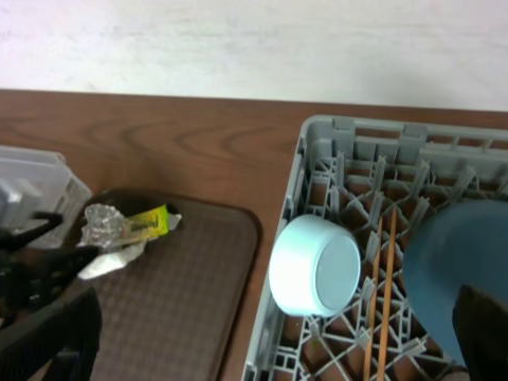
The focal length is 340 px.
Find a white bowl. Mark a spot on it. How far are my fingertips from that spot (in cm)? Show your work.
Where the fingertips would meet: at (278, 314), depth ≈ 9.5 cm
White bowl: at (314, 266), depth ≈ 35.2 cm
Forward = object depth - fingertip depth = 35.2 - 9.5 = 25.7 cm
Right of the fingertips ≈ 3.7 cm
Down from the fingertips ≈ 4.5 cm
Total distance = sqrt(forward^2 + right^2 + down^2) = sqrt(25.7^2 + 3.7^2 + 4.5^2) = 26.4 cm
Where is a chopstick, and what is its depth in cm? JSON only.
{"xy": [375, 265], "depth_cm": 44.9}
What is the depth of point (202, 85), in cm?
64.6
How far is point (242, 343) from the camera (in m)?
0.433
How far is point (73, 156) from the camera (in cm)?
64.2
